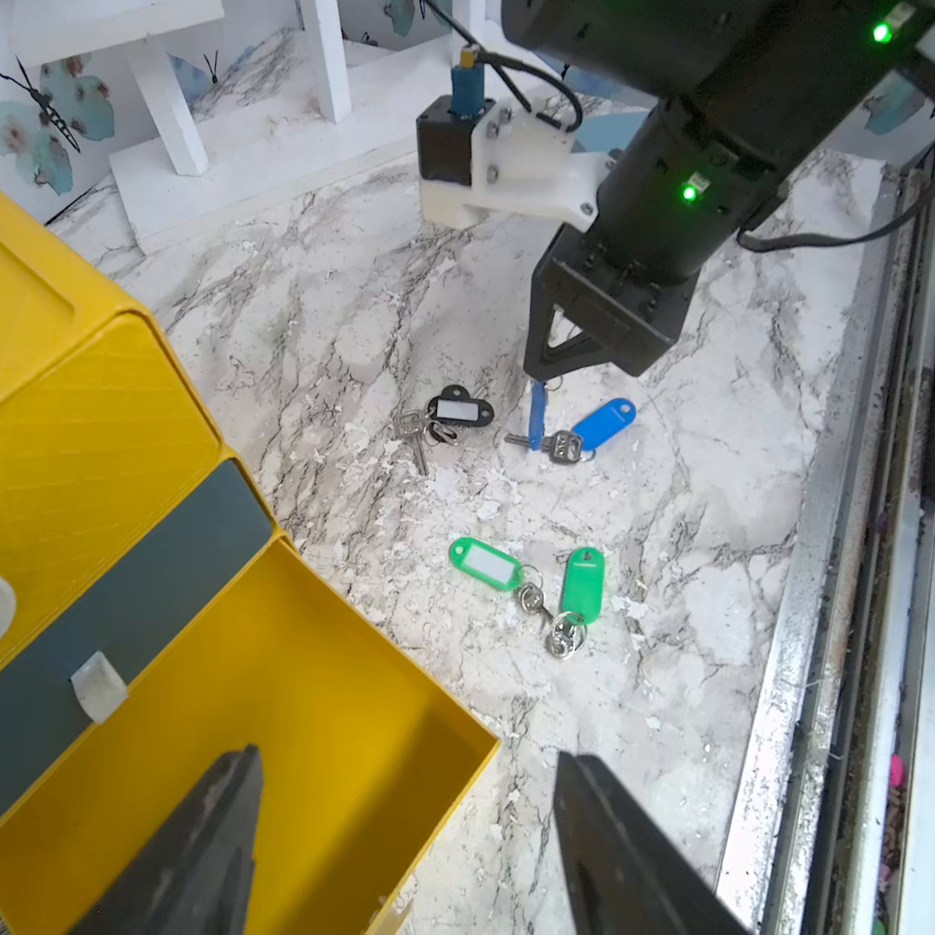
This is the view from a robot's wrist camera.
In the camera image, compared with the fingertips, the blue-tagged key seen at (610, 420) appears higher.
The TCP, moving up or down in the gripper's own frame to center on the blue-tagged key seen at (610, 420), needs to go 1.6 inches down.
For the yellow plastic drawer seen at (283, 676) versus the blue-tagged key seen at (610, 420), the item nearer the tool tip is the yellow plastic drawer.
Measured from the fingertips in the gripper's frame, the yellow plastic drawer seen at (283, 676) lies 2.8 inches to the left, 5.9 inches down and 6.4 inches forward.
